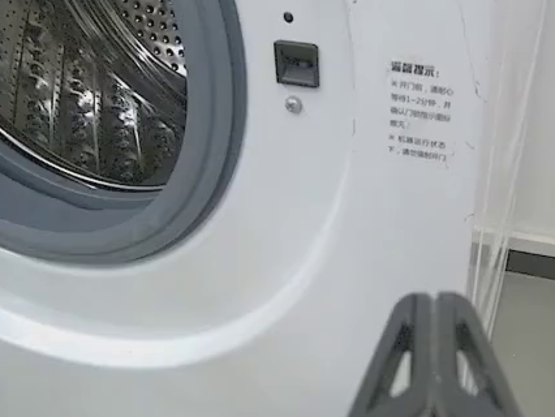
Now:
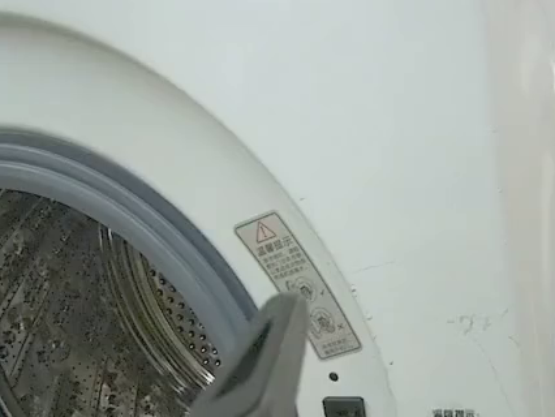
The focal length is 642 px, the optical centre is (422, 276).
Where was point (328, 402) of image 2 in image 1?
[280, 46]
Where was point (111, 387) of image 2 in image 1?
[35, 42]
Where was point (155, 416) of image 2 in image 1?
[84, 82]
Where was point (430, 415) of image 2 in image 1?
[388, 67]
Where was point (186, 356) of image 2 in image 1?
[117, 23]
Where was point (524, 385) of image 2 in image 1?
[490, 46]
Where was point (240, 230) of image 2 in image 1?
out of view
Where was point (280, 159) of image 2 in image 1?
out of view
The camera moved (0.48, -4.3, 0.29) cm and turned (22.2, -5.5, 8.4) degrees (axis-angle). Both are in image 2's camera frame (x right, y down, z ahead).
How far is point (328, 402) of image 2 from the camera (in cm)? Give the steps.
In image 1: (280, 46)
Lens distortion: small
Without the rotation = (280, 46) rotated by (-22.2, 5.5, -8.4) degrees = (338, 322)
Shift in y = 322 - 402 = -80 px
Pixels from centre = 322 - 276 = 46 px
Depth = (focal length · move down - pixels from centre · move ahead) / shift = (642 · (-4.3) - 46 · 0.29) / (-80) = (-2760.6 - 13.34) / (-80) = -2773.94 / (-80) = 34.7 cm
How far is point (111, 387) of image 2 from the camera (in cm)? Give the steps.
In image 1: (35, 42)
Lens distortion: too large to triangulate
Estimated depth ≈ 70.0 cm
